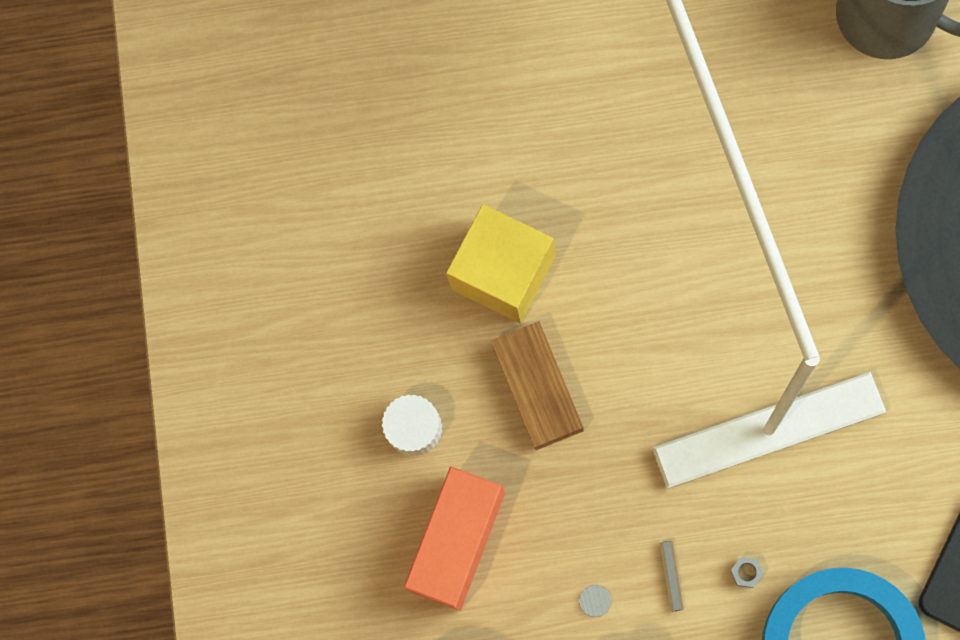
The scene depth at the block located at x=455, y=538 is 4.1 feet.
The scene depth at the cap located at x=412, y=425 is 4.3 feet.
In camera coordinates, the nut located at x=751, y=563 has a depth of 4.2 feet.
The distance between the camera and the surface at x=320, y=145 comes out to 4.5 feet.
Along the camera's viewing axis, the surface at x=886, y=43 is 4.4 feet out.
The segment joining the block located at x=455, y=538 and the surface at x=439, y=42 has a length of 1.2 feet.
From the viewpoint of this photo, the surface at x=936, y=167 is 4.3 feet away.
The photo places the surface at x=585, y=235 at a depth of 4.4 feet.
